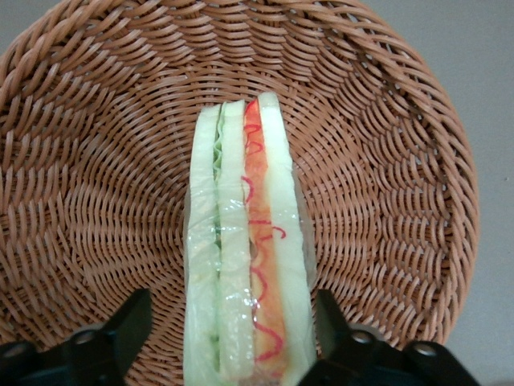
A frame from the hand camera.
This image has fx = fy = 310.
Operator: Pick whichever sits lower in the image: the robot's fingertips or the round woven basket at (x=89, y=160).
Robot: the robot's fingertips
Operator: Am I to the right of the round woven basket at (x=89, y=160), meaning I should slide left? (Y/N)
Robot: Y
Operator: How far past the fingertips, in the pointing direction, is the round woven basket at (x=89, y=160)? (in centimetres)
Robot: 5.7 cm
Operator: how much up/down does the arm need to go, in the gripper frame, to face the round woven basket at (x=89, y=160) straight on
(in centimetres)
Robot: 6.9 cm up
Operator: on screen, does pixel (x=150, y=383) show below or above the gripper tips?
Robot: below
